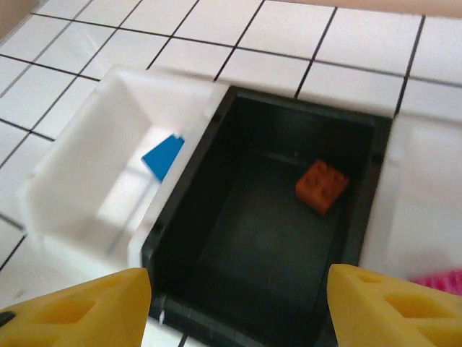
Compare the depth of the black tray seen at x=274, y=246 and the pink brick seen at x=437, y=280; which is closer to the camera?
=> The nearer one is the pink brick.
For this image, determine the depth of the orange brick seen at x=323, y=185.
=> 23 centimeters, roughly.
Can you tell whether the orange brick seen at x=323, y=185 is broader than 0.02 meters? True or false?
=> true
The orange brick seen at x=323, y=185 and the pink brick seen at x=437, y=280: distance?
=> roughly 10 centimeters
